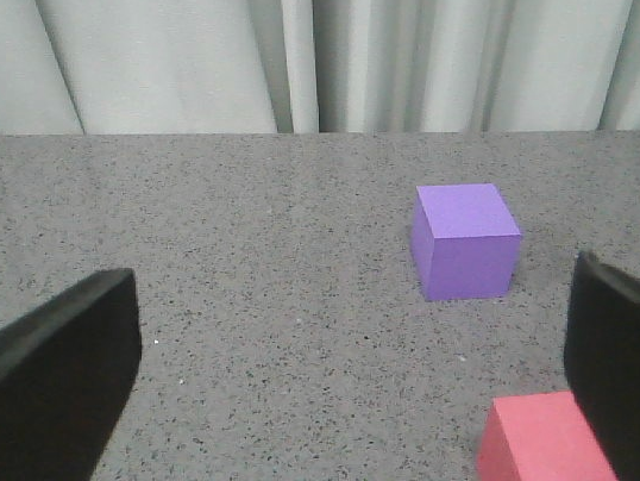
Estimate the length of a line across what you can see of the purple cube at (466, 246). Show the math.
Actual size: about 8.2 cm
Edge pixels: (464, 184), (468, 296)
Size in pixels = sqrt((468 - 464)^2 + (296 - 184)^2) = 112 px
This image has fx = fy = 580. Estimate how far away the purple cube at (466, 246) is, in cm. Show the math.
Depth = focal length * actual size / size in pixels = 580 * 8.2 / 112 = 42.5 cm
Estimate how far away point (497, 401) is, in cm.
28.9
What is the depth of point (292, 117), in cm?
62.8
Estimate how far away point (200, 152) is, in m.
0.578
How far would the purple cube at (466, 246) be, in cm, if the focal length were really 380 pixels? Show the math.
Depth = focal length * actual size / size in pixels = 380 * 8.2 / 112 = 27.8 cm
